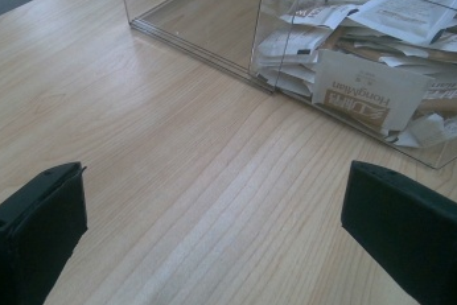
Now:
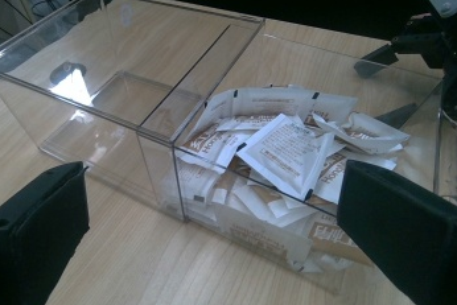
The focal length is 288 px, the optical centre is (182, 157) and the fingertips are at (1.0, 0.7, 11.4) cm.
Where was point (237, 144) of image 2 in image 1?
[347, 10]
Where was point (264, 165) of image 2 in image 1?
[381, 23]
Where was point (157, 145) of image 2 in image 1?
out of view
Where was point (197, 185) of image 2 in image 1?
[302, 42]
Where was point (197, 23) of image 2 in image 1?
out of view
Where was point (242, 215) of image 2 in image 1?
[351, 63]
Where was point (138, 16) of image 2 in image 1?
out of view
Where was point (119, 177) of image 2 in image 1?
[210, 53]
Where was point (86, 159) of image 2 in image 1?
[179, 34]
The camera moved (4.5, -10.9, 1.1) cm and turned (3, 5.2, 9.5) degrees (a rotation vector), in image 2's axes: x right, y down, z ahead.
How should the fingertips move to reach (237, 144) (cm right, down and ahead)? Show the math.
Same point in image 1: (347, 10)
Lens distortion: small
Corrected for the turn = (347, 10) rotated by (-3, -5.2, -9.5) degrees = (287, 13)
Disparity in y = 13 - 144 = -131 px
Pixels from centre = 13 - 157 = -144 px
Depth = (focal length * move down - pixels from centre * move ahead) / disparity = (288 * (-10.9) - (-144) * 1.1) / (-131) = (-3139.2 - (-158.4)) / (-131) = -2980.8 / (-131) = 22.8 cm
Right of the camera = (x - centre x) * depth / focal length = (237 - 182) * 22.8 / 288 = 4.4 cm
Down from the camera = (y - centre y) * depth / focal length = (144 - 157) * 22.8 / 288 = -1.0 cm
Offset = (right, down, depth) - fingertips = (4.4, -1.0, 22.8) - (1.0, 0.7, 11.4) = (3.4, -1.7, 11.4) cm
If I closed now, would that point be between the fingertips? no
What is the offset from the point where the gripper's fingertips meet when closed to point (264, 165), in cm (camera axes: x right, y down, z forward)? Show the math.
Same point in image 1: (381, 23)
Lens distortion: small
Corrected for the turn = (381, 23) rotated by (-3, -5.2, -9.5) degrees = (319, 21)
Disparity in y = 21 - 165 = -144 px
Pixels from centre = 21 - 157 = -136 px
Depth = (focal length * move down - pixels from centre * move ahead) / disparity = (288 * (-10.9) - (-136) * 1.1) / (-144) = (-3139.2 - (-149.6)) / (-144) = -2989.6 / (-144) = 20.8 cm
Right of the camera = (x - centre x) * depth / focal length = (264 - 182) * 20.8 / 288 = 5.9 cm
Down from the camera = (y - centre y) * depth / focal length = (165 - 157) * 20.8 / 288 = 0.6 cm
Offset = (right, down, depth) - fingertips = (5.9, 0.6, 20.8) - (1.0, 0.7, 11.4) = (4.9, -0.1, 9.4) cm
If I closed now, would that point be between the fingertips? no
